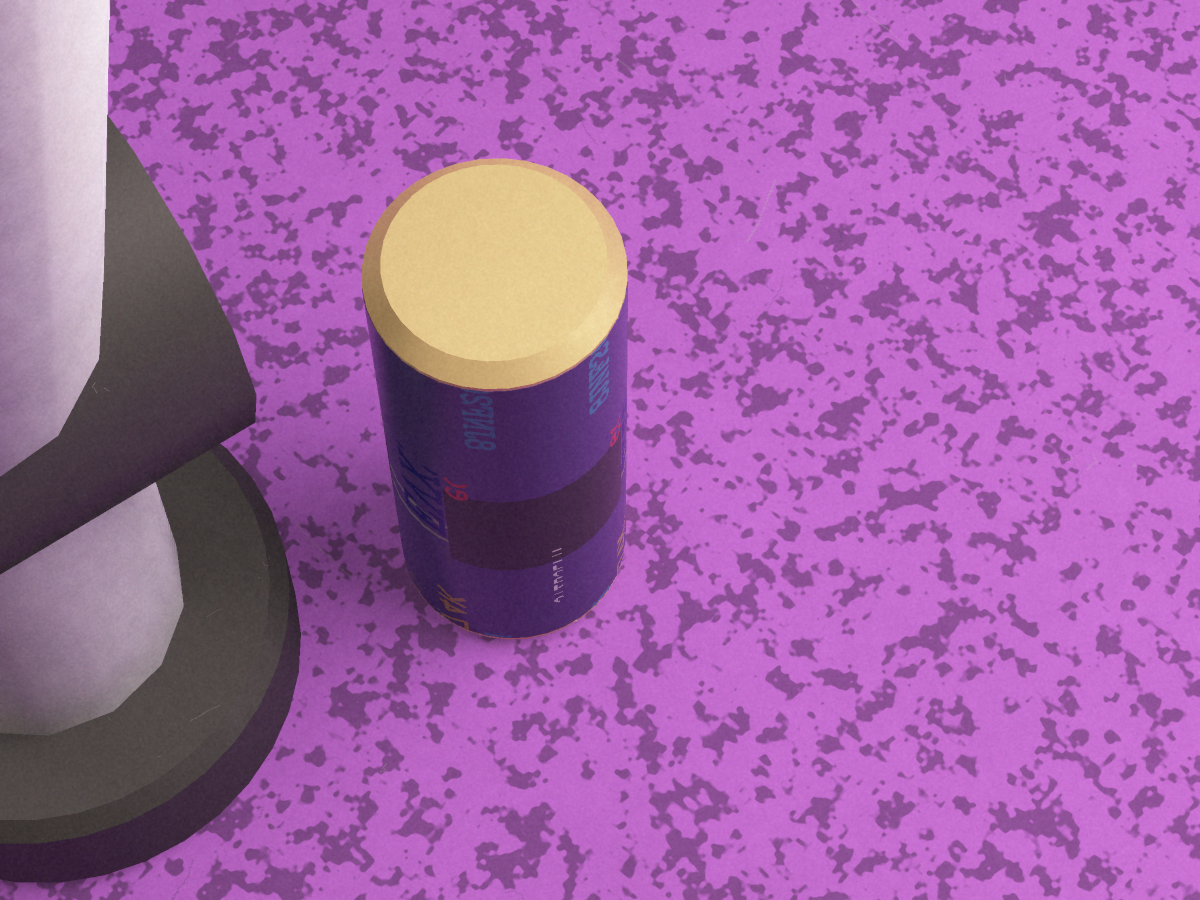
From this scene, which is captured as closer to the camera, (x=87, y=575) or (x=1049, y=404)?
(x=87, y=575)

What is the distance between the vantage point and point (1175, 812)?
663 mm

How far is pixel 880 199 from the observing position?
736mm

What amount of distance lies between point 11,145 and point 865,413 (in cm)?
39.1

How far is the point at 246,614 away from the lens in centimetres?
64.8

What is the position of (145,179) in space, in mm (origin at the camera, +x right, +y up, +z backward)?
(-81, 48, -516)

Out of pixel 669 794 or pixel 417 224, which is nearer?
pixel 417 224

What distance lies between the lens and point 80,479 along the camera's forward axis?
529mm

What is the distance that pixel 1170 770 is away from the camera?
668mm

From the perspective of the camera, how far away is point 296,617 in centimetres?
67.0

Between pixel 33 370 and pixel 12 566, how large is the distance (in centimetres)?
9.7

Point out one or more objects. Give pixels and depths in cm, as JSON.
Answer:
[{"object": "can", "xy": [503, 391], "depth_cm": 56.7}]

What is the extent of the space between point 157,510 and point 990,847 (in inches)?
7.99

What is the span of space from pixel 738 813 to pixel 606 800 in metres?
0.030

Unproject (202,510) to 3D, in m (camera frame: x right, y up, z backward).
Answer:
(-0.090, -0.014, -0.659)

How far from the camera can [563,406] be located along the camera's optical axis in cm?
58.0

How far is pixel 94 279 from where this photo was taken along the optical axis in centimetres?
45.7

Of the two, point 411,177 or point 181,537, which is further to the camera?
point 411,177
